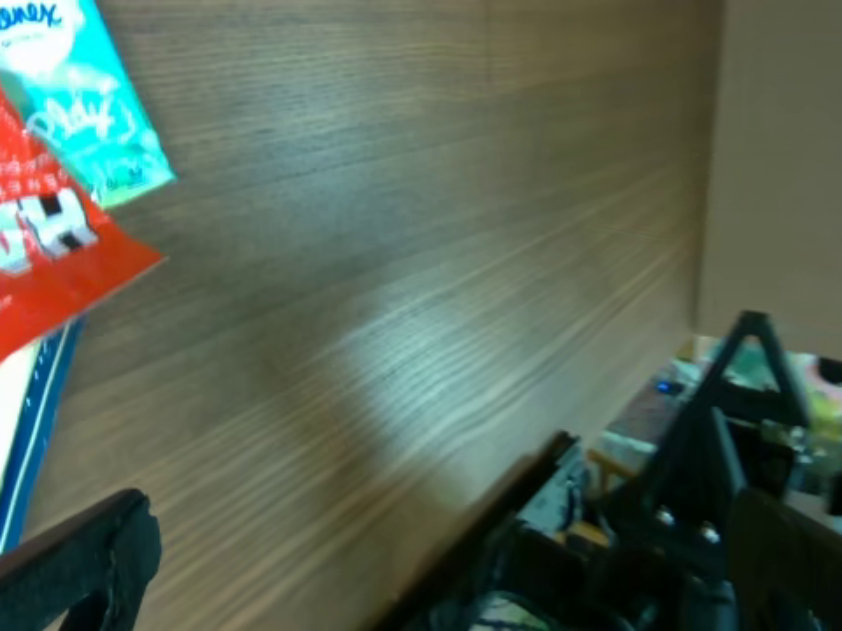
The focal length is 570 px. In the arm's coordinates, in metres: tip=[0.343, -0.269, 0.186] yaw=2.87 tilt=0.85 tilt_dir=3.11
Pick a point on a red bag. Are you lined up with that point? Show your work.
Red bag: pixel (6, 253)
Spot straight below the gripper: (68, 307)
Offset right in the picture ≈ -0.025 m
Offset up in the picture ≈ 0.030 m
Picture right, in the arm's axes = (cos(yaw), sin(yaw)) = (cos(2.87), sin(2.87)) = (-0.963, 0.268)
Picture up, in the arm's axes = (-sin(yaw), cos(yaw)) = (-0.268, -0.963)
Move = offset right * picture right + offset up * picture up = -0.025 * (-0.963, 0.268) + 0.030 * (-0.268, -0.963) = (0.016, -0.036) m
New position = tip + move = (0.343, -0.269) + (0.016, -0.036) = (0.359, -0.305) m
Length of the move = sqrt(0.016^2 + (-0.036)^2) = 0.039 m
Lined up (within 0.02 m)? 0.039 >= 0.02, so no
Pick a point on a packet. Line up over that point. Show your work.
Packet: pixel (44, 42)
Spot straight below the gripper: (68, 307)
Offset right in the picture ≈ -0.002 m
Offset up in the picture ≈ 0.092 m
Picture right, in the arm's axes = (cos(yaw), sin(yaw)) = (cos(2.87), sin(2.87)) = (-0.963, 0.268)
Picture up, in the arm's axes = (-sin(yaw), cos(yaw)) = (-0.268, -0.963)
Move = offset right * picture right + offset up * picture up = -0.002 * (-0.963, 0.268) + 0.092 * (-0.268, -0.963) = (-0.023, -0.089) m
New position = tip + move = (0.343, -0.269) + (-0.023, -0.089) = (0.320, -0.358) m
Length of the move = sqrt((-0.023)^2 + (-0.089)^2) = 0.092 m
Lined up before the move (within 0.02 m)? 0.092 >= 0.02, so no
